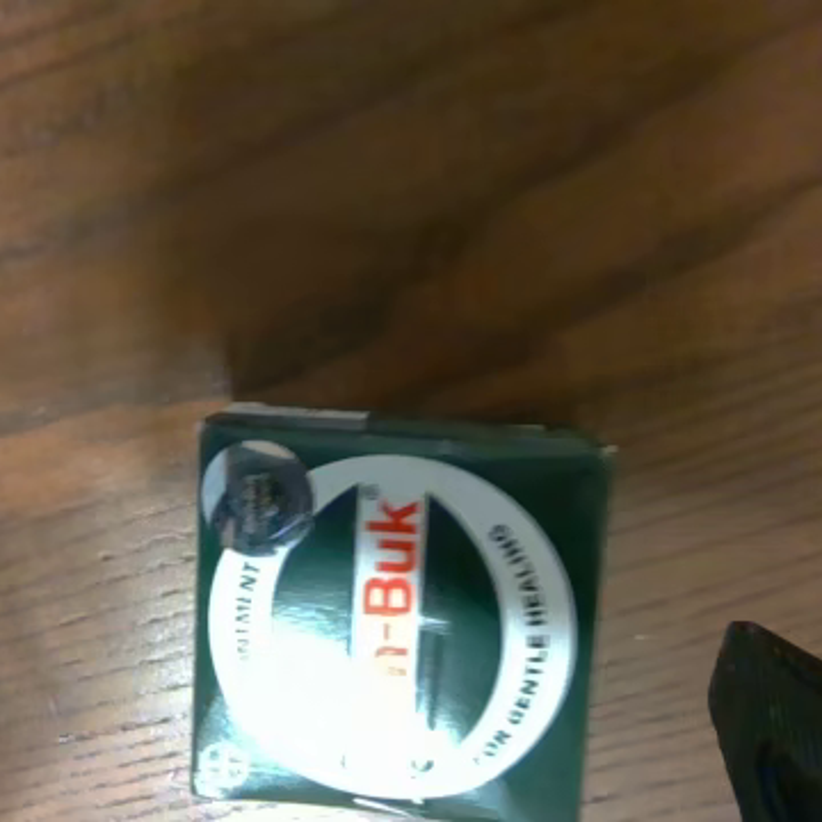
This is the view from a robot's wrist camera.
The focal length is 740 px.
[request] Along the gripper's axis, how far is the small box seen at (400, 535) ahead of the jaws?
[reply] 0.8 inches
